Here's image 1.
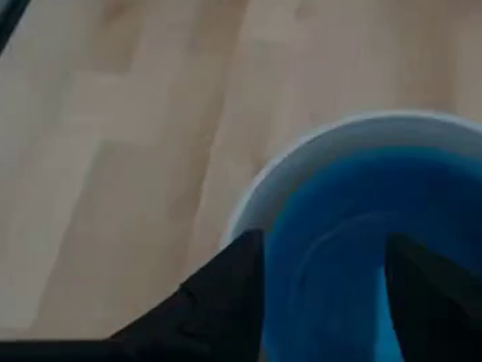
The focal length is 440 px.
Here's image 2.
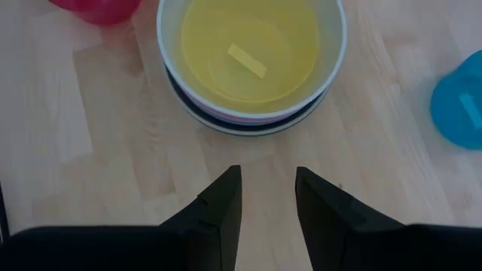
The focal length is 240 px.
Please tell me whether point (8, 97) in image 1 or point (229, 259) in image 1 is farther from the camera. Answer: point (8, 97) in image 1
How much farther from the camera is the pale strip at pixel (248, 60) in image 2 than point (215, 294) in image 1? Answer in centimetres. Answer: 17.6 cm
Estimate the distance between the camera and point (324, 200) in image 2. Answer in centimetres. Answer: ~7.3 cm
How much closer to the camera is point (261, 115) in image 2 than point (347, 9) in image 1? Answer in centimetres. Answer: 16.7 cm
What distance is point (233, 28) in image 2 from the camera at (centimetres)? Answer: ~24.3 cm
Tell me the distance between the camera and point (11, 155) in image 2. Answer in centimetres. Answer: ~30.0 cm
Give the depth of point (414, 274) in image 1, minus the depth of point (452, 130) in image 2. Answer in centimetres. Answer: -20.9 cm
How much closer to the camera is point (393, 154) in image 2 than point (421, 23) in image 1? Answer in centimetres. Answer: 4.4 cm
